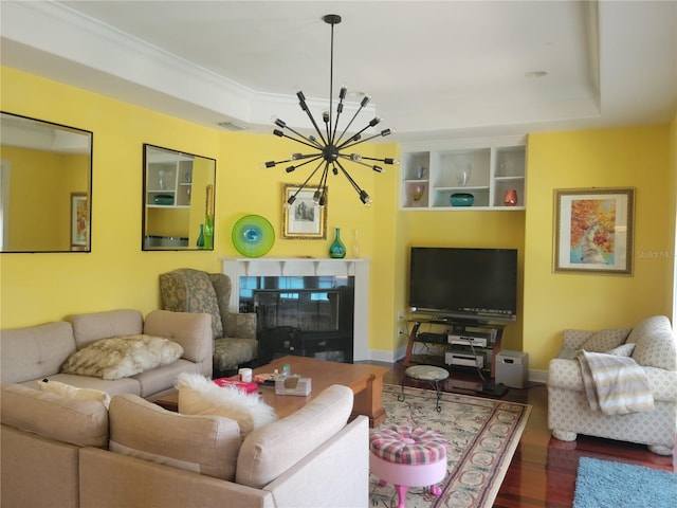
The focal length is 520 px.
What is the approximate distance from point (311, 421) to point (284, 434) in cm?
19

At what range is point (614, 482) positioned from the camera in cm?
325

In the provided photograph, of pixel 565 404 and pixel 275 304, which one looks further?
pixel 275 304

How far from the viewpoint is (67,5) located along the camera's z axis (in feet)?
11.3

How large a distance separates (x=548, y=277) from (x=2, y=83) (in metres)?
5.18

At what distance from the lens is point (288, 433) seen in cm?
188

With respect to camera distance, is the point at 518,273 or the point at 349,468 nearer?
the point at 349,468

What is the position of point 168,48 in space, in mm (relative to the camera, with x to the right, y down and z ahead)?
(-1344, -1629, 4148)

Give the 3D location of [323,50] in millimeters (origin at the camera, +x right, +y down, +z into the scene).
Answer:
(-121, -1600, 4117)

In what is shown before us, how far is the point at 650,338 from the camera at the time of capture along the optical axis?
12.9 ft

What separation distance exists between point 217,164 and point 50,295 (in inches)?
92.9

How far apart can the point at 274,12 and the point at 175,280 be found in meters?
2.65

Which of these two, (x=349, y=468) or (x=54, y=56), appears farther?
(x=54, y=56)

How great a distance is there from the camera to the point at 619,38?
9.67ft

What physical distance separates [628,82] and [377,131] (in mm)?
2686

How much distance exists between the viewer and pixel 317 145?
158 inches

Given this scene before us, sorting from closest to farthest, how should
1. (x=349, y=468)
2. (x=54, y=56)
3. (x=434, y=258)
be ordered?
(x=349, y=468), (x=54, y=56), (x=434, y=258)

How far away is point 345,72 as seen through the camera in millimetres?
4621

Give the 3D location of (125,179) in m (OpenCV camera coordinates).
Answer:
(-1.91, -0.67, 4.69)

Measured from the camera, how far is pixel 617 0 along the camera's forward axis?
251cm

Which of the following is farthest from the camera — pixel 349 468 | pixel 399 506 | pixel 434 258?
pixel 434 258

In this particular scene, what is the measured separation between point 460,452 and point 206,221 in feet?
11.3

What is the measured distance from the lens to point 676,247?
4.62m
